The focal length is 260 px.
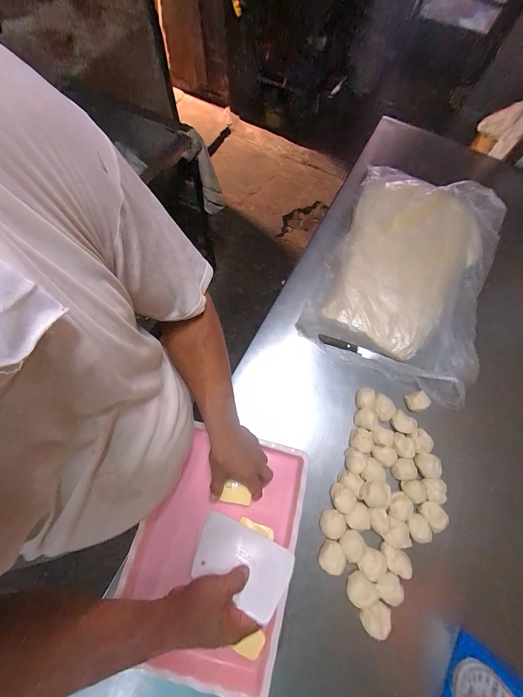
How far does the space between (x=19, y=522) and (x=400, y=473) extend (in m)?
0.576

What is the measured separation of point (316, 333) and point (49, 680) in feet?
2.001

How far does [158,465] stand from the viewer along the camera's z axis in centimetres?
30.9

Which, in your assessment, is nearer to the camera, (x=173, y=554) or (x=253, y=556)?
(x=253, y=556)

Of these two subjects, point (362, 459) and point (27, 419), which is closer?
point (27, 419)

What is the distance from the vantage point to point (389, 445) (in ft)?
1.706

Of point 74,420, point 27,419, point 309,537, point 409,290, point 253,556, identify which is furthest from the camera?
point 409,290

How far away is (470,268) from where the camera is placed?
2.141ft

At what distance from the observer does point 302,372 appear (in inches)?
23.29

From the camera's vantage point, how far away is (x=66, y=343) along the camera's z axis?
0.508 ft

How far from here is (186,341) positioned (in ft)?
1.161

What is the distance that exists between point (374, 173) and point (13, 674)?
1.148m

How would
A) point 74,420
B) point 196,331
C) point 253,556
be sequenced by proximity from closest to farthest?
1. point 74,420
2. point 196,331
3. point 253,556

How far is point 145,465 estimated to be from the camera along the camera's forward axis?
29.5cm

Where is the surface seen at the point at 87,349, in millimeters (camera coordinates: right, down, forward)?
(-116, 0, 171)

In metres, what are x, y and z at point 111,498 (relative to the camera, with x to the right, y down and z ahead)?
(-0.158, 0.158, 0.268)

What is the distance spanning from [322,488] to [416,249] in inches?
24.04

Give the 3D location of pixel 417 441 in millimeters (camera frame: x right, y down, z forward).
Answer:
(322, 191, 527)

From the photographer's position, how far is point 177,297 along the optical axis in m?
0.294

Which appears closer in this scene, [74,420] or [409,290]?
[74,420]

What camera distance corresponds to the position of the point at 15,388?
14.0cm

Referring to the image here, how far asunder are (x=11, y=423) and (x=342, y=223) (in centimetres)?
75.3

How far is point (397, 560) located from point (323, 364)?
0.383 meters
